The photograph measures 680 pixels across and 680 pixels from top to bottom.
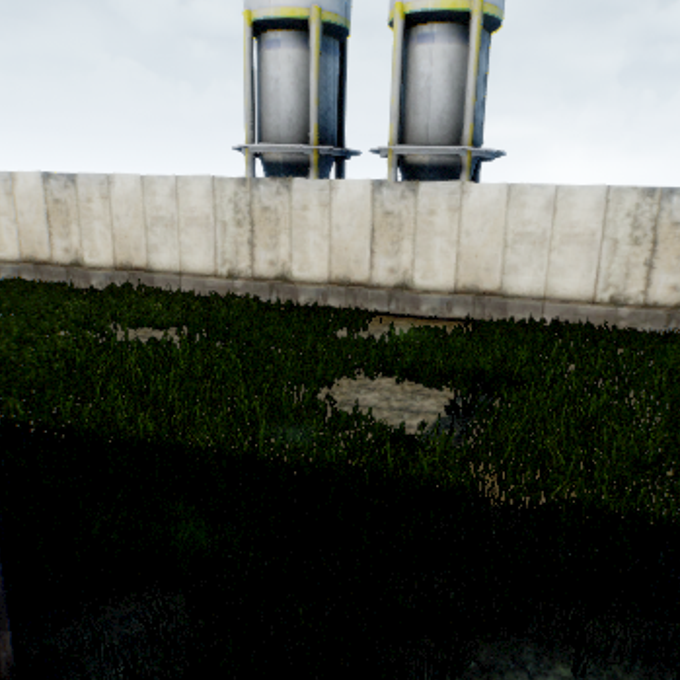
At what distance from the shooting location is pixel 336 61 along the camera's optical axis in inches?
975

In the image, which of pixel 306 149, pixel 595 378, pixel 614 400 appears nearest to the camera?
pixel 614 400

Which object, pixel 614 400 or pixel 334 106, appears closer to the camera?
pixel 614 400

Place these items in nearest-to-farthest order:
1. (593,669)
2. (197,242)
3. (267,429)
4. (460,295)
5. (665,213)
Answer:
(593,669) → (267,429) → (665,213) → (460,295) → (197,242)

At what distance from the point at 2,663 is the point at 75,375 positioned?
7.44 m

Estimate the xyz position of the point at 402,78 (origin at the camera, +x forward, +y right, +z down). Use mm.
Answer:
(22618, 2224, -9212)

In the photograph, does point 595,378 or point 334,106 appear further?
point 334,106

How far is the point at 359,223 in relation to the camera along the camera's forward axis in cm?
1779

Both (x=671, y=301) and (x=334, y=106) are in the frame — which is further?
(x=334, y=106)

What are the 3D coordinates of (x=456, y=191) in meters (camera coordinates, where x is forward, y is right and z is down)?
(16.80, 3.13, -3.93)

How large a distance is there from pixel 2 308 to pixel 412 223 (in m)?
11.1

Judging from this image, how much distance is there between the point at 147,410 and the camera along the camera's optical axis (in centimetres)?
931

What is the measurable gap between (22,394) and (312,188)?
11.0m

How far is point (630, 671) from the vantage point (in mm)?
4366

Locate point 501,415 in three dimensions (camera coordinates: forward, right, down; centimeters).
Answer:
(889, 234, 110)

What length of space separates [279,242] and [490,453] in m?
11.8

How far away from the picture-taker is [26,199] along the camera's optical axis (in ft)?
69.3

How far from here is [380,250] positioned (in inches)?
699

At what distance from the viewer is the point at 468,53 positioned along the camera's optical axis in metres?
21.7

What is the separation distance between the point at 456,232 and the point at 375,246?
2327mm

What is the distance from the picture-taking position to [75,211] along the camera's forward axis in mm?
20620

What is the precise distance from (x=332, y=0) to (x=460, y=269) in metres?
12.6

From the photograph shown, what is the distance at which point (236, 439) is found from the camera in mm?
8192
